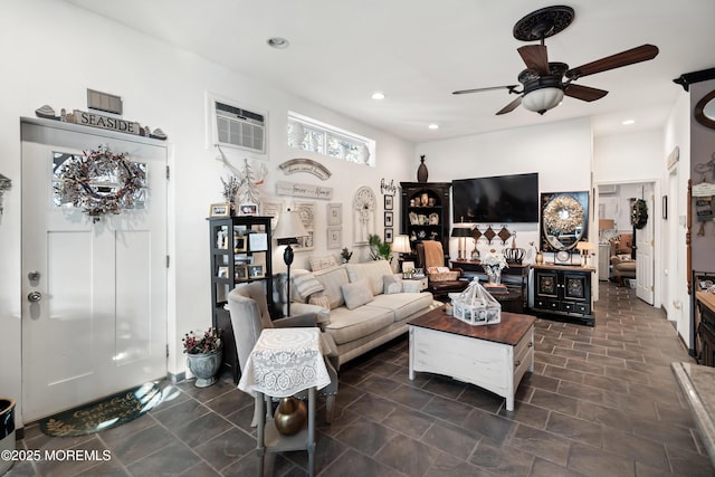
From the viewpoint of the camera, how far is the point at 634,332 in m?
4.47

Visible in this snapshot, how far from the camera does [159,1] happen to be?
97.0 inches

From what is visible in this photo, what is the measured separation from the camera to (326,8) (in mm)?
2566

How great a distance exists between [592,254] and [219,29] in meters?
5.67

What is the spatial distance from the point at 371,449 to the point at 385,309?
1795 mm

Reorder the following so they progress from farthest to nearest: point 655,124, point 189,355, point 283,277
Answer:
point 655,124 → point 283,277 → point 189,355

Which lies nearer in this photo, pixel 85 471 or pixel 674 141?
pixel 85 471

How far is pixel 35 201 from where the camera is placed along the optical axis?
2455mm

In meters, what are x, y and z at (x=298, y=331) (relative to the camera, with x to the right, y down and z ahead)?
(-0.36, 0.58, 2.13)

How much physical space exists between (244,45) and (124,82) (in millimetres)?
1031

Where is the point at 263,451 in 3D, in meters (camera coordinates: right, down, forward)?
(-0.53, 1.19, 1.90)

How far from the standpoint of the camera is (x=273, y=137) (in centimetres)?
398

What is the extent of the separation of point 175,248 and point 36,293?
977mm

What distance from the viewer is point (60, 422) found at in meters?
2.46

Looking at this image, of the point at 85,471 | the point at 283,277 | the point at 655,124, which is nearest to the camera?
the point at 85,471

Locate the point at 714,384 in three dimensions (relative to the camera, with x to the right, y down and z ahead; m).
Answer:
(1.22, 0.50, 1.17)

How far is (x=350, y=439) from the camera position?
228cm

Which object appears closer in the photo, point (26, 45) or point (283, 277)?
point (26, 45)

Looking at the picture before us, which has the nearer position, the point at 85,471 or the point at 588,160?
the point at 85,471

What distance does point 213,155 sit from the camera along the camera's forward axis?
11.1 feet

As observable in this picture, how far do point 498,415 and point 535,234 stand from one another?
3819mm

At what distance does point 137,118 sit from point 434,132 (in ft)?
14.8

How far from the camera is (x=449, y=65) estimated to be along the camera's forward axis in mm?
3467
